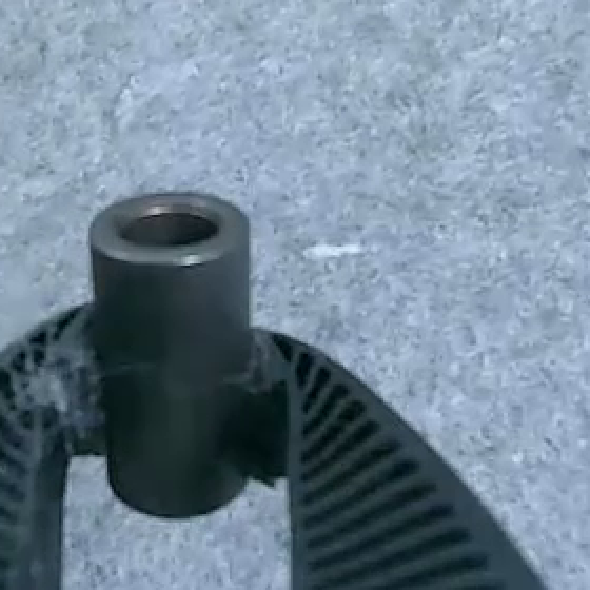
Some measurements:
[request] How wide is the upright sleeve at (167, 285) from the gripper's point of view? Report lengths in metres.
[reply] Looks like 0.018 metres.
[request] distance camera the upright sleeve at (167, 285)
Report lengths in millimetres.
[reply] It's about 105 millimetres away.
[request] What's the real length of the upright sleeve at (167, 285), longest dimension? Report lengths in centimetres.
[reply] Looks like 4.0 centimetres.
